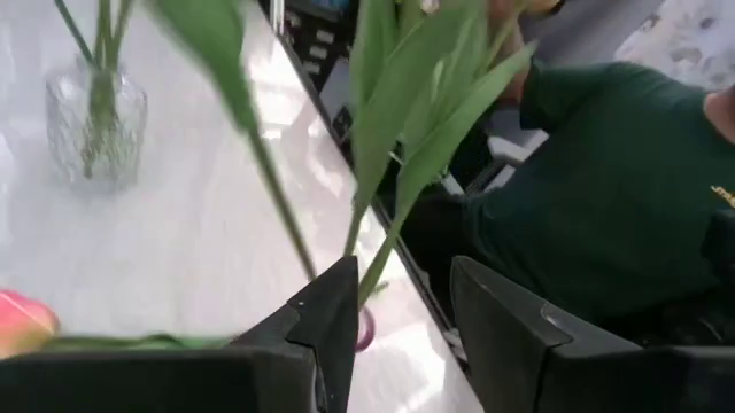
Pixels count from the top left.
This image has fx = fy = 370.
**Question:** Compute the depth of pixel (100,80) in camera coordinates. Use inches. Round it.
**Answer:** The camera is 11 in from pixel (100,80).

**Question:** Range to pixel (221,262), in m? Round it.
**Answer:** Roughly 0.34 m.

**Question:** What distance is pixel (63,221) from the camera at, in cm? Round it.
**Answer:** Maybe 29 cm.

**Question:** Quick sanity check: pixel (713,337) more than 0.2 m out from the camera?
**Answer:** Yes.

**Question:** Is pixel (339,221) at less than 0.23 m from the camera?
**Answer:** No.

